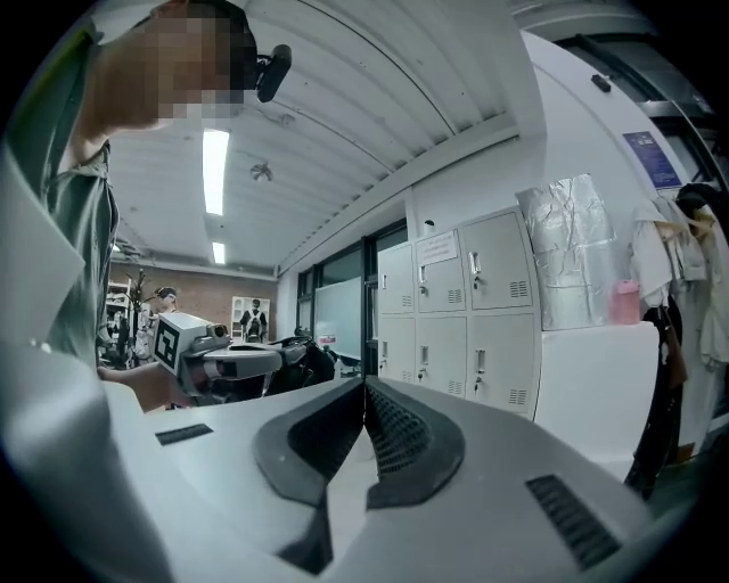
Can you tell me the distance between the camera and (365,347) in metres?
2.269

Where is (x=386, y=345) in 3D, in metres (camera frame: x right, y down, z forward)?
(0.129, 0.342, 1.082)

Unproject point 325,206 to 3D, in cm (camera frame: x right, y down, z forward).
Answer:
(-58.7, -122.1, 224.9)

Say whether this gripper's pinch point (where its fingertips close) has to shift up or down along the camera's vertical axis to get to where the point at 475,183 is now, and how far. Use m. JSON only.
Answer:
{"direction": "up", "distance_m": 0.953}

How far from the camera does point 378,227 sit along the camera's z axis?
2315 millimetres

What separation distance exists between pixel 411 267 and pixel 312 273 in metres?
3.113

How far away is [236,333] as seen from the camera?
141.89 inches

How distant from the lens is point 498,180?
0.998m

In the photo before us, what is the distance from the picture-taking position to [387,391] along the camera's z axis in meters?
0.088

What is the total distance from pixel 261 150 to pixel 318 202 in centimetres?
99.6

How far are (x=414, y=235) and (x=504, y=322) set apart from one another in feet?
3.775

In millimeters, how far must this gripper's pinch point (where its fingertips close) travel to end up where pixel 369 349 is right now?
2305

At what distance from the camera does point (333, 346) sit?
7.023 feet

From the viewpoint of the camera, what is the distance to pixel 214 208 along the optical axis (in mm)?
1416

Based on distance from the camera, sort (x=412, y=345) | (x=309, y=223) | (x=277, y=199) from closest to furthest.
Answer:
(x=412, y=345), (x=277, y=199), (x=309, y=223)

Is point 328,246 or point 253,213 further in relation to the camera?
point 328,246

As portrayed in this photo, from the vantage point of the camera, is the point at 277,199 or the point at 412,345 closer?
the point at 412,345

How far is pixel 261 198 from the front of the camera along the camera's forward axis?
187.9 cm

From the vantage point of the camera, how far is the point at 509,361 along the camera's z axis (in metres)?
0.567

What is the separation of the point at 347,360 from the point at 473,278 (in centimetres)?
229.2

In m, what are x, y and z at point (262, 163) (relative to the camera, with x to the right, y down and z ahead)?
(-1.071, -1.334, 1.362)

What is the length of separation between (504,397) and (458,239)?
30.48 inches

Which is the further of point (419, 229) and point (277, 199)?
point (277, 199)

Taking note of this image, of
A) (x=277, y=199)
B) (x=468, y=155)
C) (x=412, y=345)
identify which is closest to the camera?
(x=412, y=345)

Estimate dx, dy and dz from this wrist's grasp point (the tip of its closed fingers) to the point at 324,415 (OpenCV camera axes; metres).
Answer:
(-0.012, 0.003, -0.039)

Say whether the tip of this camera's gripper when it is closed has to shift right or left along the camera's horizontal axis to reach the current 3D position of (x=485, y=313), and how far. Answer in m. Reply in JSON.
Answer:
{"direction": "right", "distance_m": 0.536}

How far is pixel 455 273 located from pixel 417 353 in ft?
1.560
